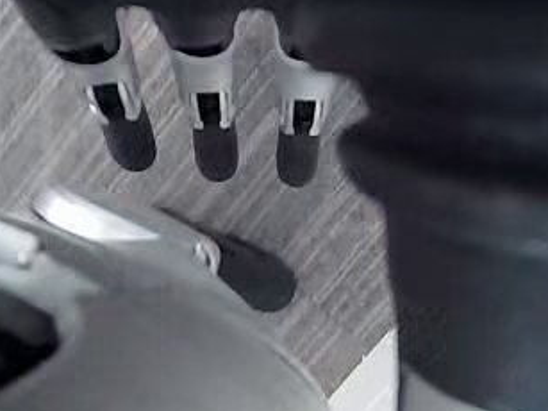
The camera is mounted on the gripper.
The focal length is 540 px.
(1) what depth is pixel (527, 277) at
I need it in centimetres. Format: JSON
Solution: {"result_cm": 7.0}
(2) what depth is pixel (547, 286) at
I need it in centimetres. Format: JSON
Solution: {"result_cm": 6.9}
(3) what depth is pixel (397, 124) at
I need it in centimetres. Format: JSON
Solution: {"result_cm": 7.7}
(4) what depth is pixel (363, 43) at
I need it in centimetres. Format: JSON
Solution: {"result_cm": 7.4}
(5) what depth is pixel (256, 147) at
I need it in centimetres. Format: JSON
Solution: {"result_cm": 62.3}
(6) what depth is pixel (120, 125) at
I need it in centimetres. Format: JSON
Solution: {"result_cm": 19.3}
